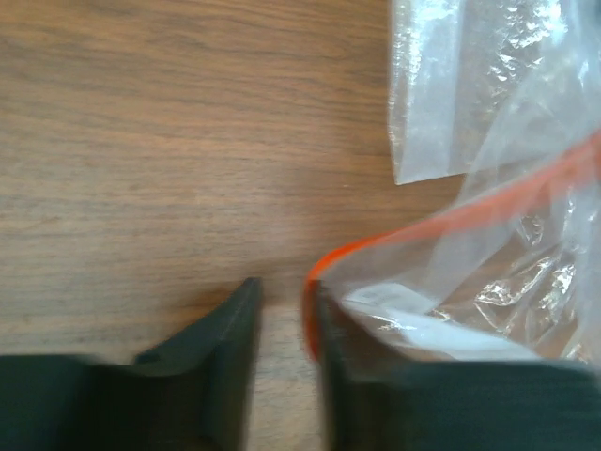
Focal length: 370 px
<question>What is the distance between the camera and the point at [175, 225] in cm? Round it. Just the number.</question>
<answer>18</answer>
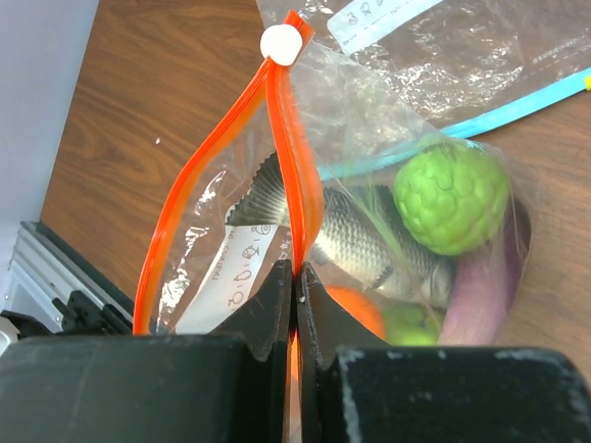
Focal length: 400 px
<question>What is the distance between the camera and the point at [58, 50] in cm? Round it. Just the number.</question>
<answer>61</answer>
